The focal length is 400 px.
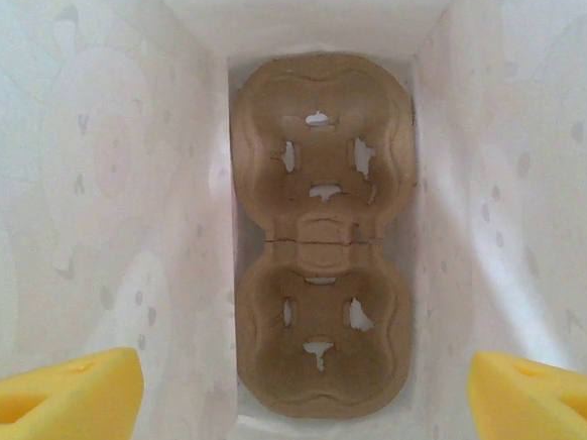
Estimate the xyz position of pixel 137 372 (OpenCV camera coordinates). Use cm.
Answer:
(-3.7, 3.6, 9.4)

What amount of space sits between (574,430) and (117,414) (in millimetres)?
84

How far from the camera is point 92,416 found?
0.075 m

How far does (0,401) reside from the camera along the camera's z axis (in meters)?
0.072

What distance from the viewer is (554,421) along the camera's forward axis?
0.204ft

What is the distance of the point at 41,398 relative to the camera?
71mm

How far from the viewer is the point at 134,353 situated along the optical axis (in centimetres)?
9.3

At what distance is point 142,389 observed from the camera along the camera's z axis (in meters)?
0.097

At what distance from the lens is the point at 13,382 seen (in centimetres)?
7.4

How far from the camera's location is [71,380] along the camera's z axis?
75 mm

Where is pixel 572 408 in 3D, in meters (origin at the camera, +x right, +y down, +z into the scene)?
(0.049, 0.033, 0.068)

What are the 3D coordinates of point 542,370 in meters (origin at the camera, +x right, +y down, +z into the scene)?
(0.049, 0.030, 0.077)

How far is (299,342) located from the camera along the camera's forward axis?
11.30 inches
